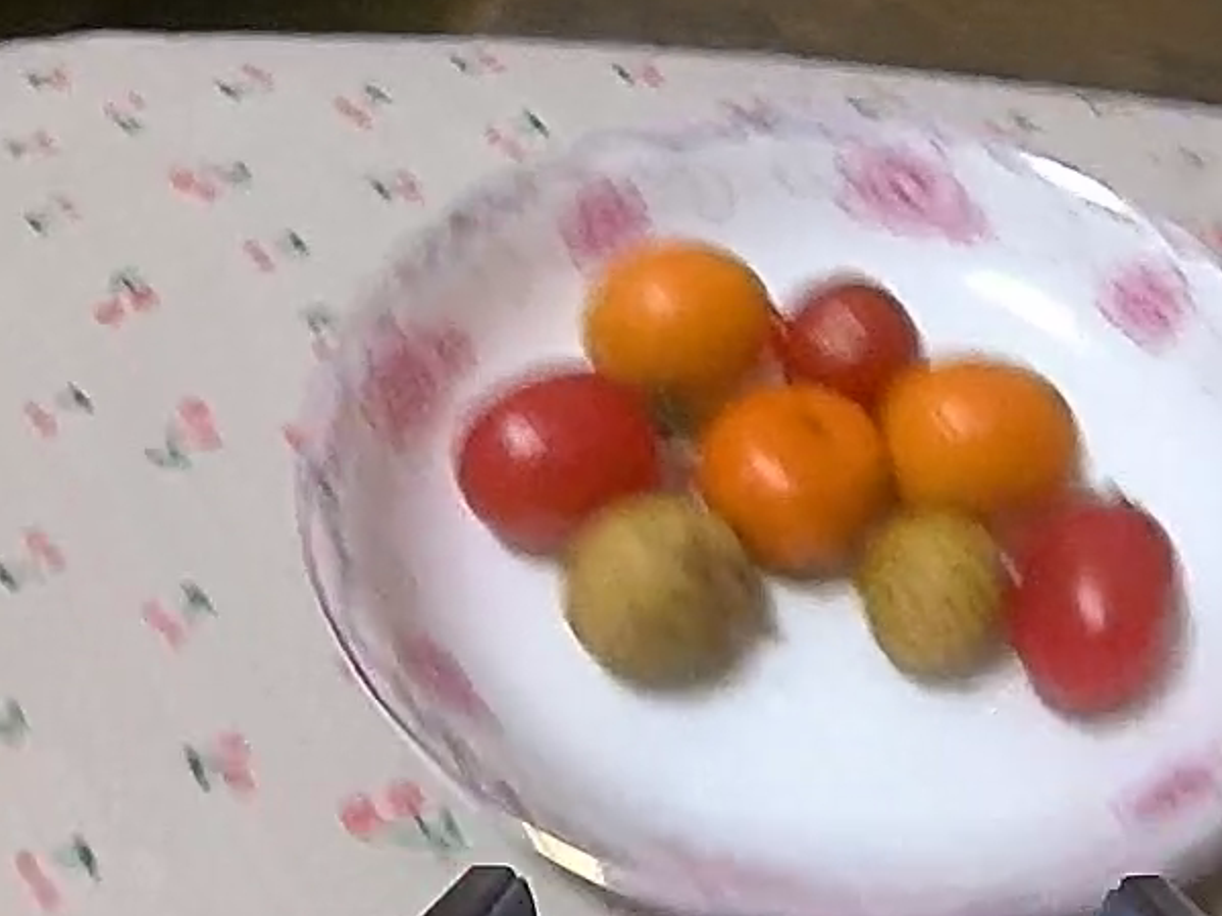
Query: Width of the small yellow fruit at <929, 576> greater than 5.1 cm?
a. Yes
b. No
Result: b.
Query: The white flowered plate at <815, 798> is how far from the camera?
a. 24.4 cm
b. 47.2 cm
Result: a.
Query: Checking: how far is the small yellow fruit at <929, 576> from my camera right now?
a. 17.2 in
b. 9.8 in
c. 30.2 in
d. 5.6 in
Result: b.
